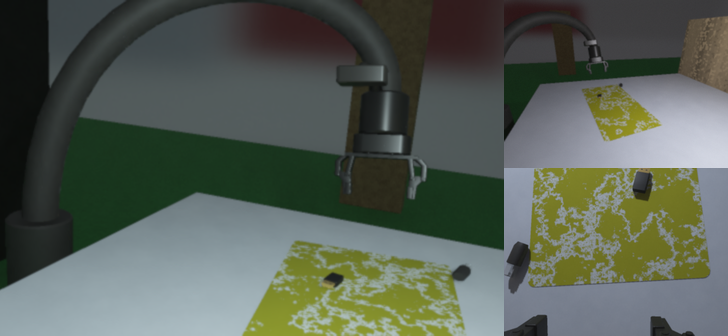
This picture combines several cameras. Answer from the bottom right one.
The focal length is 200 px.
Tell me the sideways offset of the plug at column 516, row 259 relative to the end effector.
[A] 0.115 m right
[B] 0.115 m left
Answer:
B
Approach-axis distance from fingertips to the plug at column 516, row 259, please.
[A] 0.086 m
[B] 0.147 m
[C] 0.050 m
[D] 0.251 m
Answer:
A
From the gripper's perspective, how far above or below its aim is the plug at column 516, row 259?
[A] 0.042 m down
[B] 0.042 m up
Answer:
B
